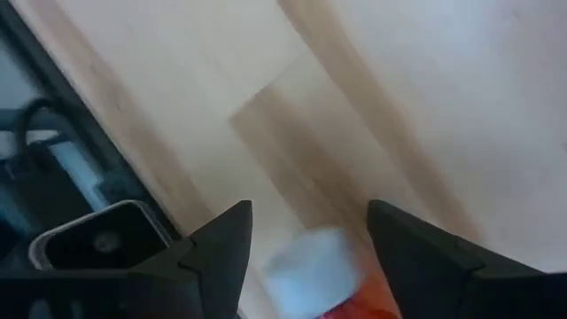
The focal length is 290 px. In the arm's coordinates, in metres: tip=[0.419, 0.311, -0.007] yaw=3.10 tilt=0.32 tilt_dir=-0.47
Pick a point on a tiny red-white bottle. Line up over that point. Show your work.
Tiny red-white bottle: at (312, 276)
Where the gripper would land: (313, 207)
Offset right in the image ≈ -0.001 m
Offset up in the image ≈ -0.030 m
Image right, in the arm's axes = (cos(yaw), sin(yaw)) = (cos(3.10), sin(3.10)) = (-0.999, 0.042)
Image up, in the arm's axes = (-sin(yaw), cos(yaw)) = (-0.042, -0.999)
Move = offset right × image right + offset up × image up = -0.001 × (-0.999, 0.042) + (-0.030) × (-0.042, -0.999) = (0.002, 0.030) m
Target = tip + move = (0.419, 0.311) + (0.002, 0.030) = (0.421, 0.341) m
Distance to move = √(0.002² + 0.030²) = 0.030 m
Already lined up (within 0.02 m)? 0.030 ≥ 0.02, so no
